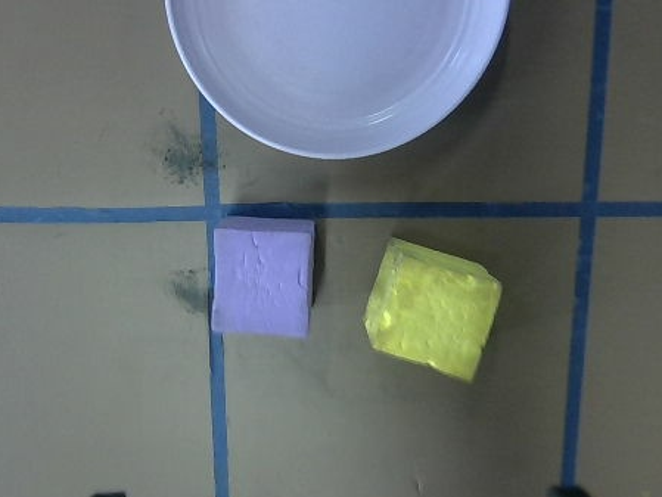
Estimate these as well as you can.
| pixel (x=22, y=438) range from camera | 47 centimeters |
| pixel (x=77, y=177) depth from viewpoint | 44 centimeters |
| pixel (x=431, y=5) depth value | 42 centimeters |
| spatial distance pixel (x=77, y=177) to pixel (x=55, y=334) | 11 centimeters |
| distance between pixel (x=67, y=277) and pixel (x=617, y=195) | 36 centimeters |
